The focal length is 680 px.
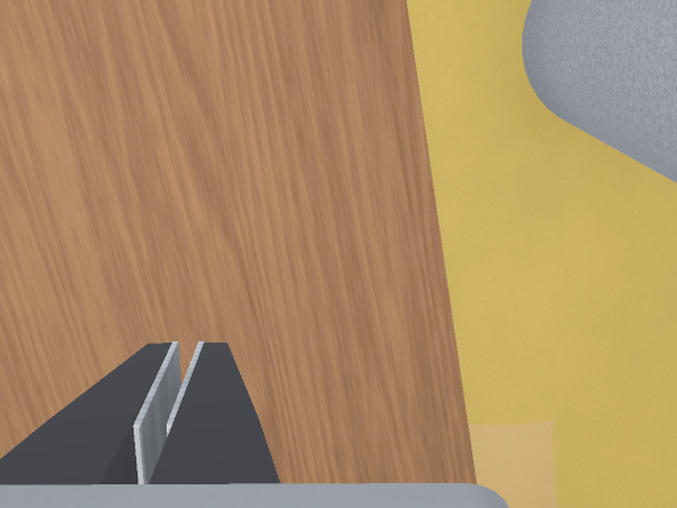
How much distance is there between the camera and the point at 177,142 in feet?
0.577

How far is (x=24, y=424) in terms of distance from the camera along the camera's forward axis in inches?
7.73

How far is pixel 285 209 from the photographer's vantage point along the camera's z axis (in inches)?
7.15

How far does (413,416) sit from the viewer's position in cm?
20.0

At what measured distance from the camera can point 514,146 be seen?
180 millimetres

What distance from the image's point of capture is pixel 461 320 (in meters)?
0.193

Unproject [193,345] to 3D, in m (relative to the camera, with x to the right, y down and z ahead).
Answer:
(-0.041, 0.026, 0.192)

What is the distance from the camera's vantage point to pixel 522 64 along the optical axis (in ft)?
0.572

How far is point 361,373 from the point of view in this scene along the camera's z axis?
196 millimetres

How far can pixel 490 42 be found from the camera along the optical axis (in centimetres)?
17.3
